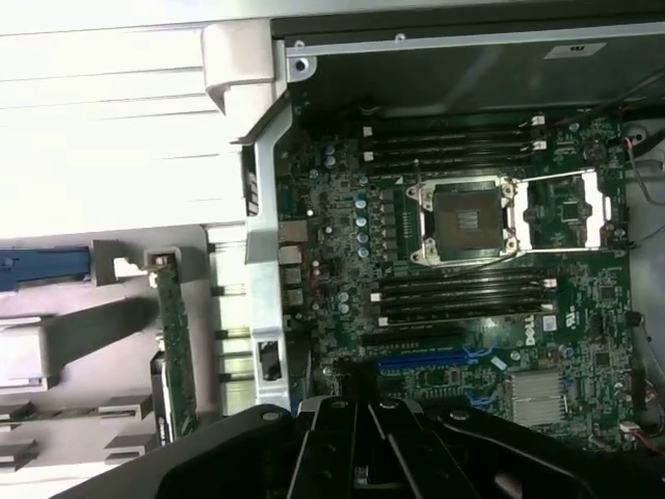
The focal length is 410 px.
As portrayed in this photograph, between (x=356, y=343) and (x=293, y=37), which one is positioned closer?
(x=293, y=37)

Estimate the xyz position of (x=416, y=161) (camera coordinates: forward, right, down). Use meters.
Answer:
(0.350, 0.072, -0.079)

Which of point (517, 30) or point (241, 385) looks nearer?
point (517, 30)

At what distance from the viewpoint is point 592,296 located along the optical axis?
1.172ft

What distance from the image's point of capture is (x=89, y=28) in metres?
0.36

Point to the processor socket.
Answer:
[461, 215]

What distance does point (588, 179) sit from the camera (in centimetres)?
30.7

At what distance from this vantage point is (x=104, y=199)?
368 mm

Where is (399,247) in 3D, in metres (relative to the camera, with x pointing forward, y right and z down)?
(0.353, 0.058, -0.006)

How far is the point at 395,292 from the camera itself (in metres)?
0.35

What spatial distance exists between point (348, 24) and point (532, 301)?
10.76 inches

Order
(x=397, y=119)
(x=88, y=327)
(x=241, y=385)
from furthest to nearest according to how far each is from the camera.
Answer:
1. (x=241, y=385)
2. (x=397, y=119)
3. (x=88, y=327)

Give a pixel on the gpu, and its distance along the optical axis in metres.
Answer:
(176,352), 0.308 metres

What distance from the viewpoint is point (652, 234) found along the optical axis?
1.198 ft

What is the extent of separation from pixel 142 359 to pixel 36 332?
149 millimetres

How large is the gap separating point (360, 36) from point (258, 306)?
0.466ft

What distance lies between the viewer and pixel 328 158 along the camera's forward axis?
347mm

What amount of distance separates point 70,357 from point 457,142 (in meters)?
0.33

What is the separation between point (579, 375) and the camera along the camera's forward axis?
0.36 m
